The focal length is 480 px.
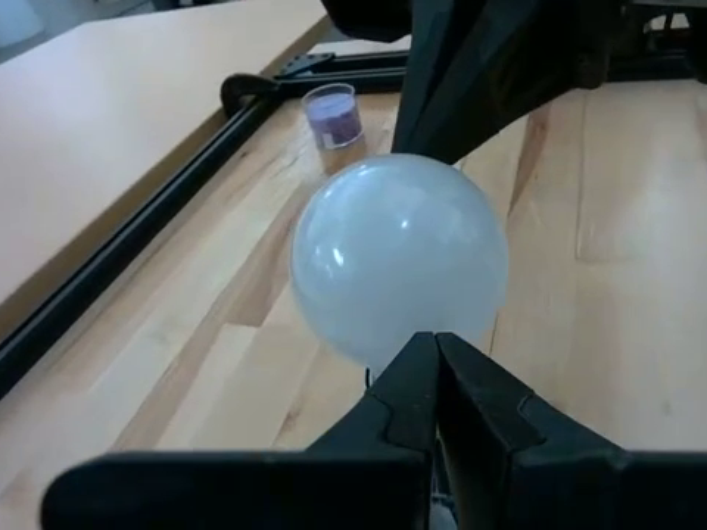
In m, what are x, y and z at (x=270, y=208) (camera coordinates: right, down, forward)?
(-0.069, -0.047, 0.407)

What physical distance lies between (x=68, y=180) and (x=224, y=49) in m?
0.355

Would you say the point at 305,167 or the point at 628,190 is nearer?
the point at 628,190

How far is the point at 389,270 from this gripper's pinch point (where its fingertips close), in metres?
0.023

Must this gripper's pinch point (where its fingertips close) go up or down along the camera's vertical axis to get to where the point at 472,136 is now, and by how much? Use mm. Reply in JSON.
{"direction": "up", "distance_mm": 62}

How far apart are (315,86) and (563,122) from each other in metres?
0.281

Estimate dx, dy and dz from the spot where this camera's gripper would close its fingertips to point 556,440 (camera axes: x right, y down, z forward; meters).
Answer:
(0.006, 0.002, -0.051)

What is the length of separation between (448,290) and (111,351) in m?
0.282

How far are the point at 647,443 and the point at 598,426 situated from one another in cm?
2.0

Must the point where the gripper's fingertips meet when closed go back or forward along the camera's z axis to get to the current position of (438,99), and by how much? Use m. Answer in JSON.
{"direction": "forward", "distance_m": 0.036}

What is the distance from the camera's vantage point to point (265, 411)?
260 mm

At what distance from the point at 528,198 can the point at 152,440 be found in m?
0.285

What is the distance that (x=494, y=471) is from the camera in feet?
0.206

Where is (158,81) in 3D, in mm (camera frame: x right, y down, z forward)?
(-279, -264, 710)

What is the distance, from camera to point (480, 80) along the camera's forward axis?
141 mm

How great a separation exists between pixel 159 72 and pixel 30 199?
1.072ft

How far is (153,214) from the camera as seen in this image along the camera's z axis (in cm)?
41.7

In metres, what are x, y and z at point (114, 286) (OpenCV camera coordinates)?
(-0.182, 0.016, 0.378)

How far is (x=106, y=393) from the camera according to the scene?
298mm

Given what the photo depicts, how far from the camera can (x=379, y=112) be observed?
19.49 inches

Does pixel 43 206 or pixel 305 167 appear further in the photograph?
pixel 43 206

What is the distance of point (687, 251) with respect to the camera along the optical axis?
0.877 ft

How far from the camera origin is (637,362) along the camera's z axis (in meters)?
0.225

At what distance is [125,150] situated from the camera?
547 mm

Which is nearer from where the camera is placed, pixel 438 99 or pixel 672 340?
pixel 438 99

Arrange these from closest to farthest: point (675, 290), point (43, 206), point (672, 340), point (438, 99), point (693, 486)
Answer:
point (693, 486) → point (438, 99) → point (672, 340) → point (675, 290) → point (43, 206)

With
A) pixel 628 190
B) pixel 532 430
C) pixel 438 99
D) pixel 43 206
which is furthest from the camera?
pixel 43 206
